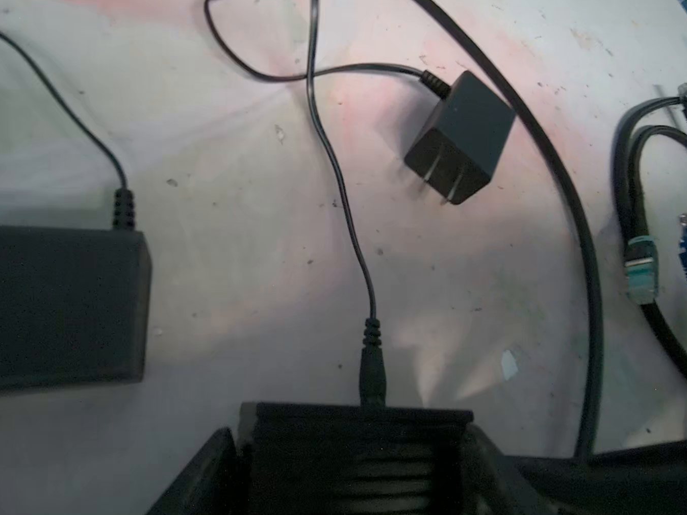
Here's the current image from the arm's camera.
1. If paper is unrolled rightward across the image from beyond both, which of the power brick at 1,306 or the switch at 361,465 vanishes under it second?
the switch
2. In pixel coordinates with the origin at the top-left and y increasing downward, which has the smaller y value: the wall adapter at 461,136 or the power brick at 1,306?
the wall adapter
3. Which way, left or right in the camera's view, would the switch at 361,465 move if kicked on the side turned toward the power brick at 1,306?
right
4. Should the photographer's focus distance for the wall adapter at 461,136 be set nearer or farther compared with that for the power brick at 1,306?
farther
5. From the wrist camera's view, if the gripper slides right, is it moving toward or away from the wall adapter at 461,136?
toward
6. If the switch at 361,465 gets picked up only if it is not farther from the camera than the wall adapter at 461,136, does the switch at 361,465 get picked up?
yes
